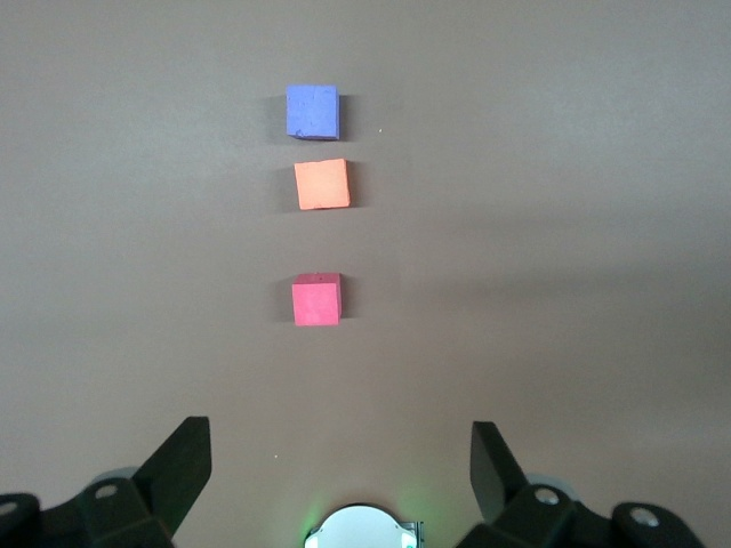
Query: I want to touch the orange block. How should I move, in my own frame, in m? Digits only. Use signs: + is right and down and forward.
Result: (-0.051, -0.152, 0.410)
